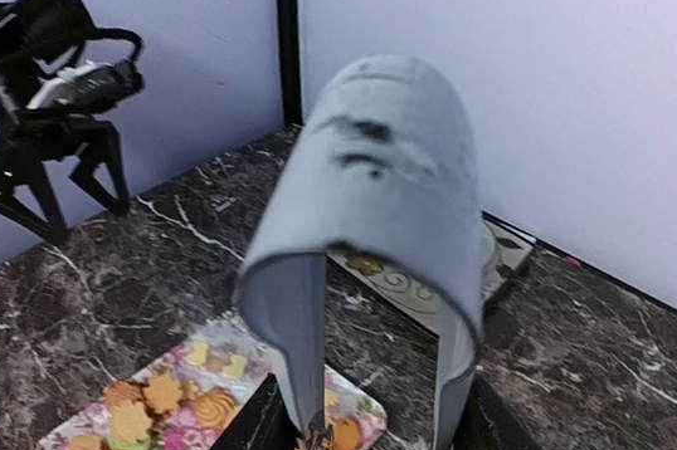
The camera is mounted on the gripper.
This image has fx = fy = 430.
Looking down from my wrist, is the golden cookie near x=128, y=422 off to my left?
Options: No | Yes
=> Yes
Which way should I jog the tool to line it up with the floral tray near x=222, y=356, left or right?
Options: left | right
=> left
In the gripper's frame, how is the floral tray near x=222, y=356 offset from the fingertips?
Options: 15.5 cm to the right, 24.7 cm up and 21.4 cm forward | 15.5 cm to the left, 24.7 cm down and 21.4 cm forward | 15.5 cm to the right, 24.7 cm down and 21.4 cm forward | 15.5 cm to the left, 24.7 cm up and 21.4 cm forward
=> 15.5 cm to the left, 24.7 cm down and 21.4 cm forward
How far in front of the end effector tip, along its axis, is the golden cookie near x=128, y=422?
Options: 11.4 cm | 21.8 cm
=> 11.4 cm
